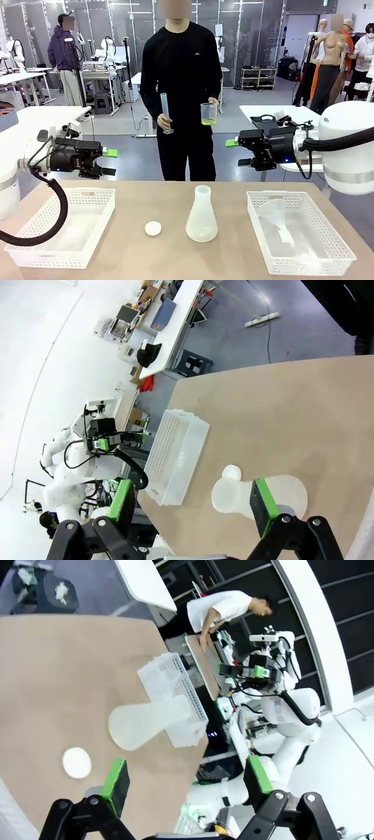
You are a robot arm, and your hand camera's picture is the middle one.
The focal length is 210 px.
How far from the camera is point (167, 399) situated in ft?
11.398

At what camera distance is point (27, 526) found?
264.0 centimetres

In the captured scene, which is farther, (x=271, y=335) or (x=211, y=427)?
(x=271, y=335)

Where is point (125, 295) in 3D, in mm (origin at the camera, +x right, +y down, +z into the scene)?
(-1227, -2521, 3512)

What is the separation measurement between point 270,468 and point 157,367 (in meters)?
1.048

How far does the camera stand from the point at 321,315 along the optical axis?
50.58 inches

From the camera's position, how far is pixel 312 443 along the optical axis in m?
0.345

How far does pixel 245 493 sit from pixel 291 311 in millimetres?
1926

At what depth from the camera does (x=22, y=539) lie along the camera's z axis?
2.270 meters

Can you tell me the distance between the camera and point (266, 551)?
0.078m

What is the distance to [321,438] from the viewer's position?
332 mm

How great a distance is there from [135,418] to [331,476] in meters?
3.529

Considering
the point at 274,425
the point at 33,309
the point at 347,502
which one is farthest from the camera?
the point at 33,309

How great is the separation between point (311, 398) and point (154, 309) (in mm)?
3103

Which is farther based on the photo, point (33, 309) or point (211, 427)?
point (33, 309)

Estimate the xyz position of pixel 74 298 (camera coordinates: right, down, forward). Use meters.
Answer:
(-2.131, -2.372, 3.111)

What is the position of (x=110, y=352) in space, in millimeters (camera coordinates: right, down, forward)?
(-1497, -1392, 3777)

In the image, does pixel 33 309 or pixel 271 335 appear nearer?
pixel 271 335

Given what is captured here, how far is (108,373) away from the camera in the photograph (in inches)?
153.69

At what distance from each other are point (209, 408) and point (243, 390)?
0.139 metres

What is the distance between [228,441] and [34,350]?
13.518ft

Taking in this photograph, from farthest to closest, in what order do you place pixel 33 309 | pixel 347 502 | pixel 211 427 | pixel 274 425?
pixel 33 309 > pixel 211 427 > pixel 274 425 > pixel 347 502

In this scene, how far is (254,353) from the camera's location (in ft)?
6.132
